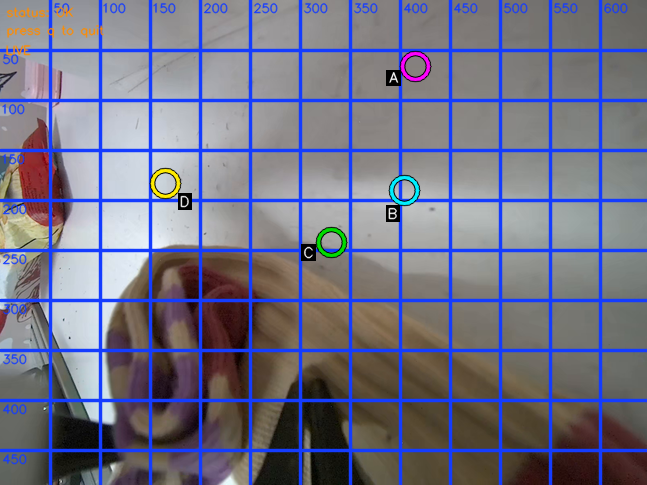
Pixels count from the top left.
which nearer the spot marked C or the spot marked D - the spot marked C
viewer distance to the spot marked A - 3.0 inches
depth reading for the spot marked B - 3.1 inches
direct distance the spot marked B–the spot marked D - 5.8 inches
